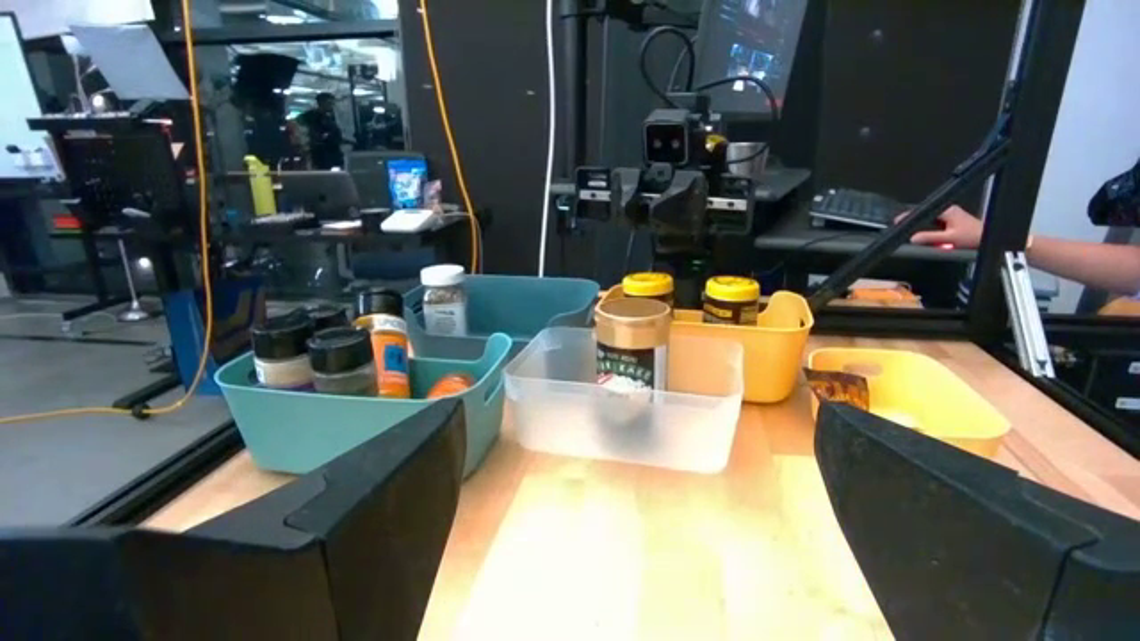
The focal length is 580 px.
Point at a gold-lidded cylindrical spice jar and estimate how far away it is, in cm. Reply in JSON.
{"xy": [635, 319], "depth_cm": 43.7}
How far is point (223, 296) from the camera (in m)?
2.68
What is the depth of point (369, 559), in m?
0.07
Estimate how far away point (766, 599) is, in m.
0.32
